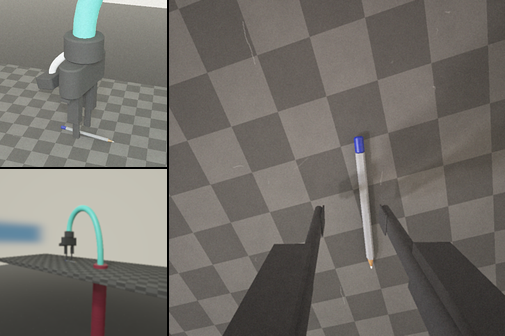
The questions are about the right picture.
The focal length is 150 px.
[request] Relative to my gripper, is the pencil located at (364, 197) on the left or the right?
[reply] right
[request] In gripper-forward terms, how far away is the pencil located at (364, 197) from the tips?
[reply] 1 cm
